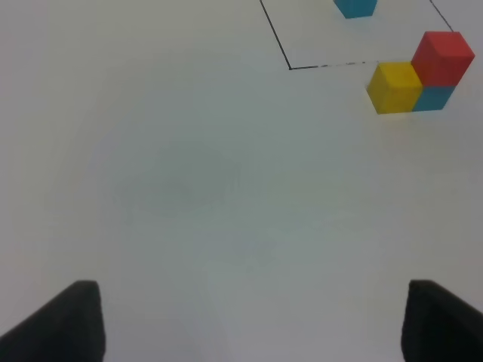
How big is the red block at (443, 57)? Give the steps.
Actual span ≈ 5.4 cm
Edge pixels: (443, 32), (443, 85)
Apparent span = 85 - 32 = 53 px
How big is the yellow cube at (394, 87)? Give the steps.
Actual span ≈ 5.8 cm
Edge pixels: (367, 88), (422, 87)
Apparent span = √((422 - 367)² + (88 - 87)²) = 55 px
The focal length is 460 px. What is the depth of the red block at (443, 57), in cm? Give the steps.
Depth = focal length × actual span / apparent span = 460 × 5.4 / 53 = 46.9 cm
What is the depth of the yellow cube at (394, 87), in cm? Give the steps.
Depth = focal length × actual span / apparent span = 460 × 5.8 / 55 = 48.5 cm
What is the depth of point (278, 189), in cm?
43.2
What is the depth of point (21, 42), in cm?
53.0
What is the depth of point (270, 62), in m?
0.54
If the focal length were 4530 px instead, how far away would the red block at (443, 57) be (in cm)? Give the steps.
Depth = focal length × actual span / apparent span = 4530 × 5.4 / 53 = 461.5 cm
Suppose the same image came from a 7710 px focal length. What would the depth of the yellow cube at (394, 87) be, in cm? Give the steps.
Depth = focal length × actual span / apparent span = 7710 × 5.8 / 55 = 813.1 cm
